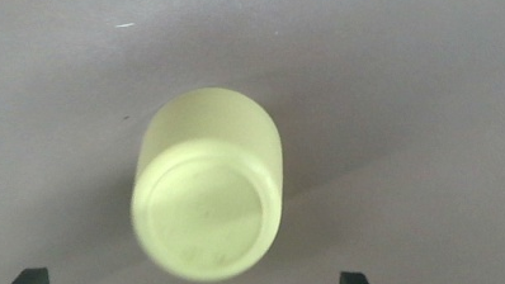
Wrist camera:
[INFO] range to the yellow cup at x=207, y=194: 179 millimetres
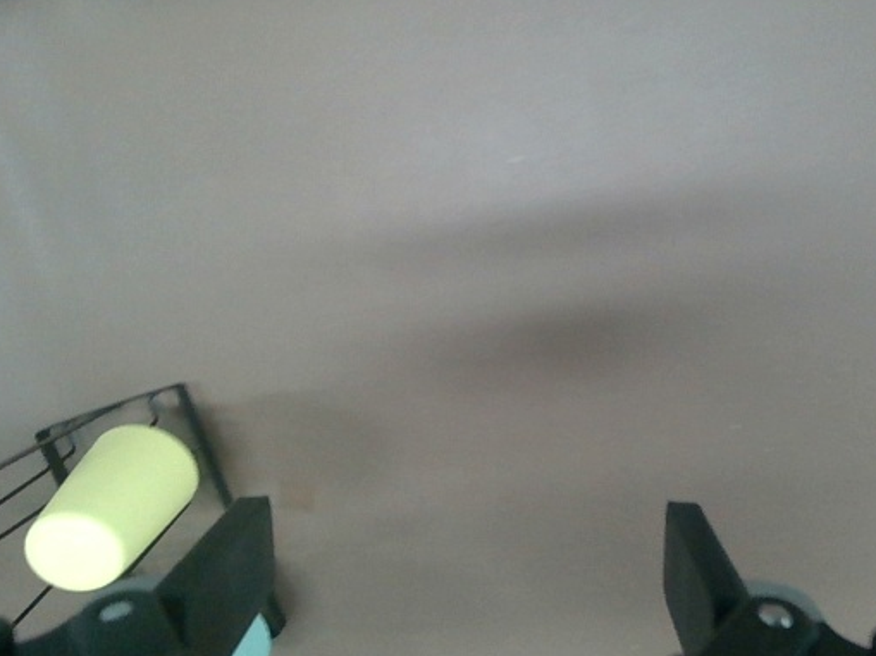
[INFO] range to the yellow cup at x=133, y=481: 426 millimetres
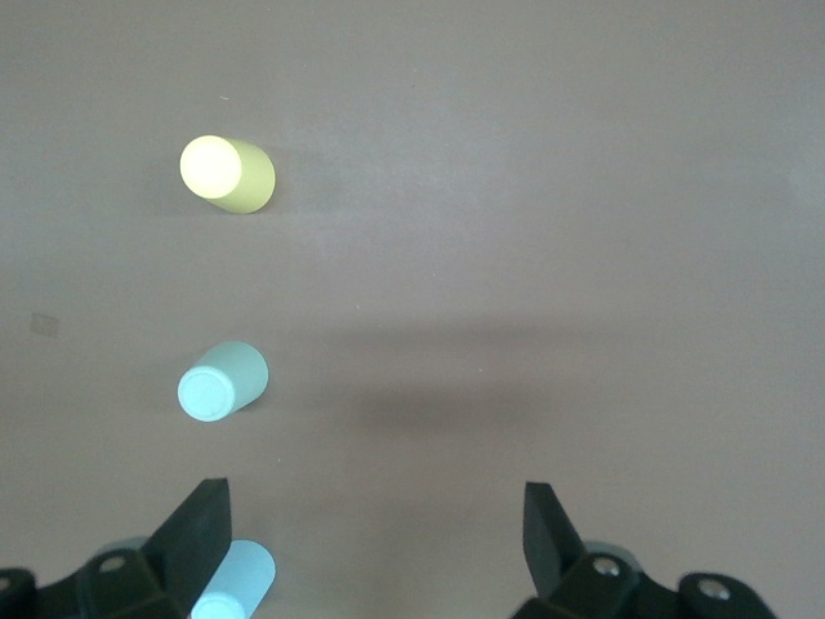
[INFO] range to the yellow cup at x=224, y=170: 452 millimetres
